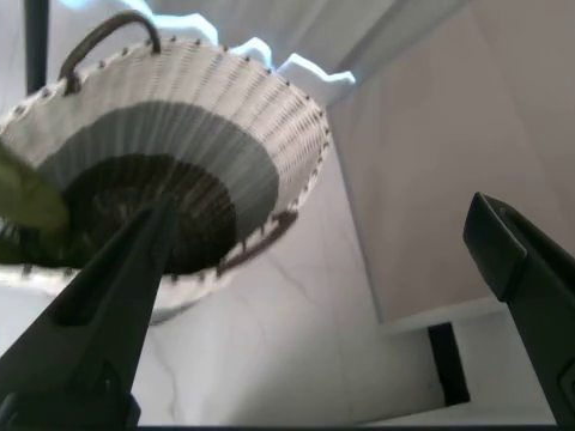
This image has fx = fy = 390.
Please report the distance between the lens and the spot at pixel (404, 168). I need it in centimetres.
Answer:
113.6 cm.
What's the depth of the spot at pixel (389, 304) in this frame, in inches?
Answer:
44.0 in.
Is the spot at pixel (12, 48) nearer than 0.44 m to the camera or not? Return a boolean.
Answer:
False
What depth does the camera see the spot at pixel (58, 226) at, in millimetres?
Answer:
467 mm.
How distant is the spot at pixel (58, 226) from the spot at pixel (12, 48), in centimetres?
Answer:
67.1 cm.
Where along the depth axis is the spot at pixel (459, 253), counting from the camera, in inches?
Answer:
38.5 in.
